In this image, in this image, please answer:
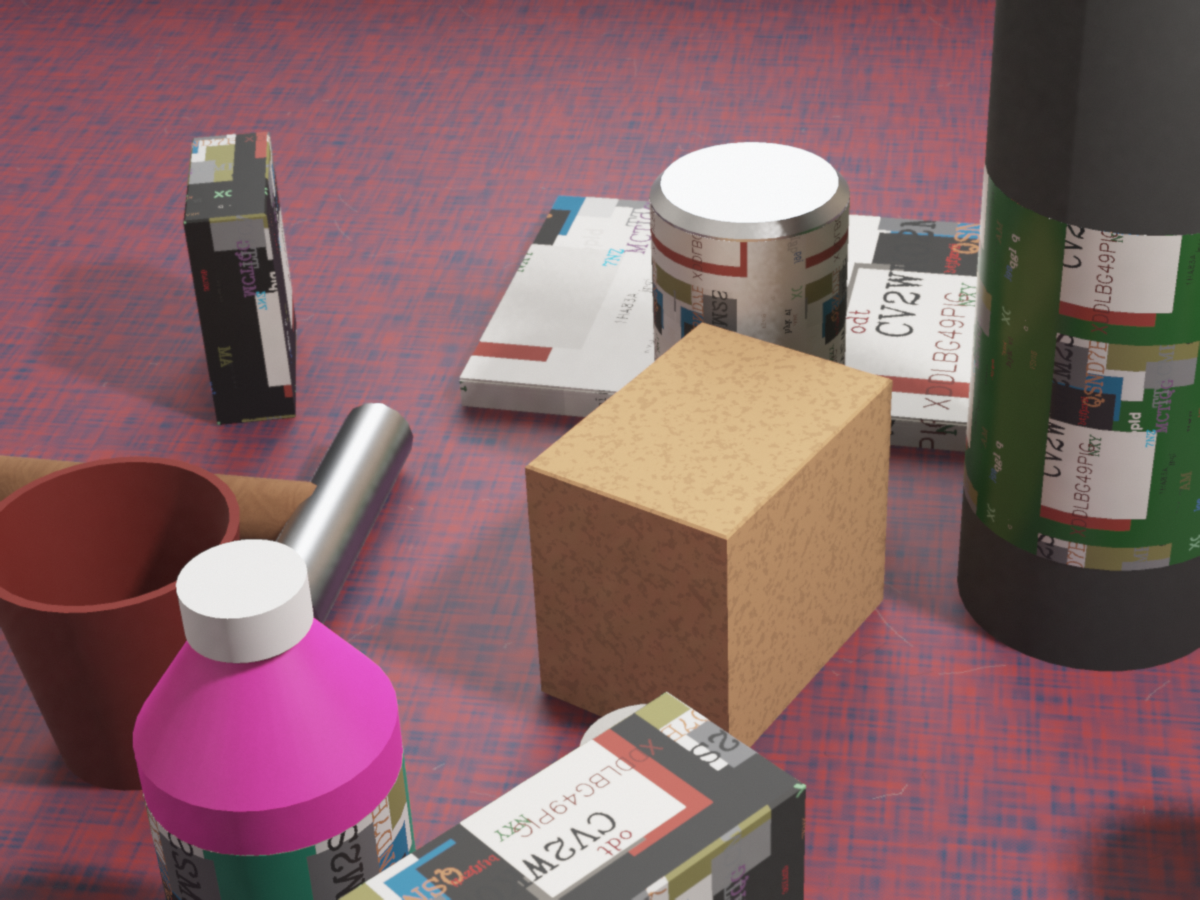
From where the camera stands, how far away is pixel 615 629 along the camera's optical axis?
24.70 inches

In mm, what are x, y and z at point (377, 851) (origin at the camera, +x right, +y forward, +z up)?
(-54, 507, -97)

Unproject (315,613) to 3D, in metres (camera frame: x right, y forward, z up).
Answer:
(-0.092, 0.676, -0.053)

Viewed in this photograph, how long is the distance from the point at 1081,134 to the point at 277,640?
258mm

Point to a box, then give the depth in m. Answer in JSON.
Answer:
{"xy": [241, 277], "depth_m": 0.769}

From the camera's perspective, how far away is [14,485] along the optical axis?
0.734m

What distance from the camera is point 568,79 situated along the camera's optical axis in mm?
1063

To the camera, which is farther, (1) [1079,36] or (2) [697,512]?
(2) [697,512]

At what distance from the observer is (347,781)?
48.8cm

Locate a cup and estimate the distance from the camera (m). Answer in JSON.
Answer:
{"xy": [97, 560], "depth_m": 0.654}

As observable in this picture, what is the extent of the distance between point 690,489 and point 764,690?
0.074 m

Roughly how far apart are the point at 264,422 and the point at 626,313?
0.493ft

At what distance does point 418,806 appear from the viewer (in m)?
0.622

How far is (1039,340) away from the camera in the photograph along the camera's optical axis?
1.995ft

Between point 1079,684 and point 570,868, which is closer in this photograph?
point 570,868

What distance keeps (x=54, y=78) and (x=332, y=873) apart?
0.699 metres

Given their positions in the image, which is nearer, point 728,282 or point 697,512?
point 697,512

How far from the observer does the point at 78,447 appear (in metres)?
0.794

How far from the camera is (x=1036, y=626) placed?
661 mm
